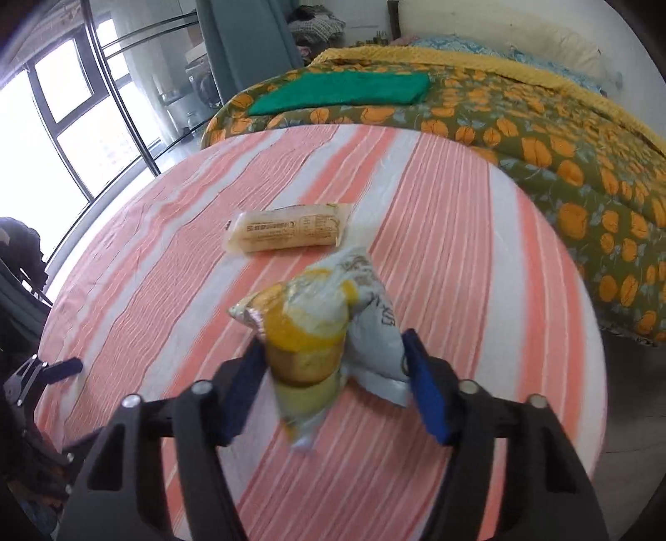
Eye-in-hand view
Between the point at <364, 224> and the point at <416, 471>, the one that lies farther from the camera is the point at <364, 224>.
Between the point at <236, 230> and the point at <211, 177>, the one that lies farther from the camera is the point at <211, 177>.
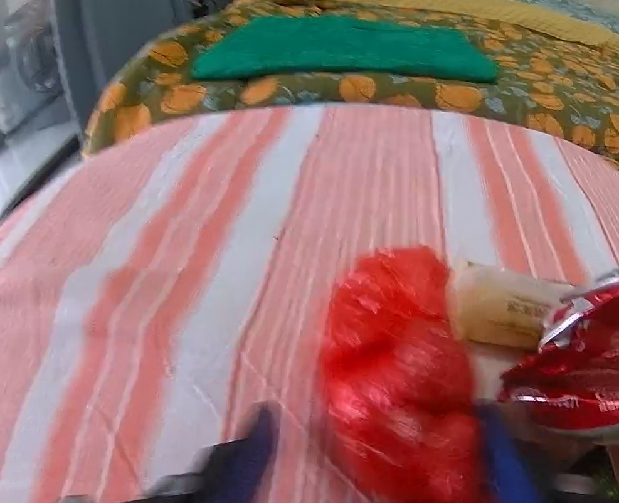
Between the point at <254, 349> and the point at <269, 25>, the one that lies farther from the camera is the point at <269, 25>.
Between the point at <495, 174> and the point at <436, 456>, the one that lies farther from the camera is the point at <495, 174>.
